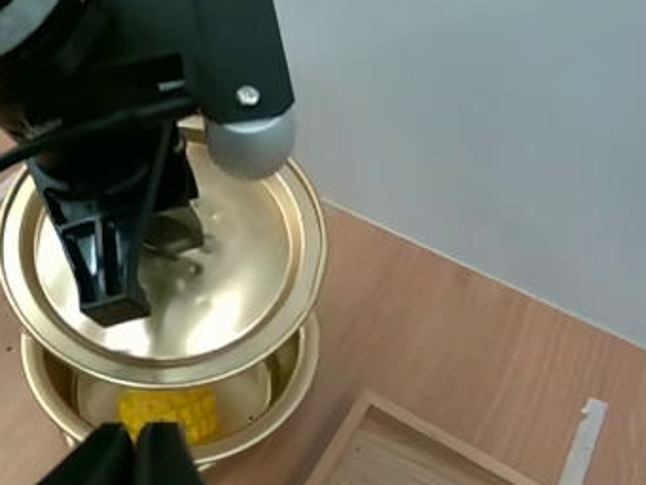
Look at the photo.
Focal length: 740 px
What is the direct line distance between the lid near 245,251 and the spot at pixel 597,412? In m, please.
0.263 metres.
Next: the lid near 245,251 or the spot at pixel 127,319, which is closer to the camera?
The spot at pixel 127,319.
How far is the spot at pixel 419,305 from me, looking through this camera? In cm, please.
53.2 centimetres.
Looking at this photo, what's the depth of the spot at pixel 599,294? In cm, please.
52.0 centimetres.
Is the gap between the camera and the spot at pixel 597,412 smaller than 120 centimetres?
Yes.
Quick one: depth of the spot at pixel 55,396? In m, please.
0.369 metres.
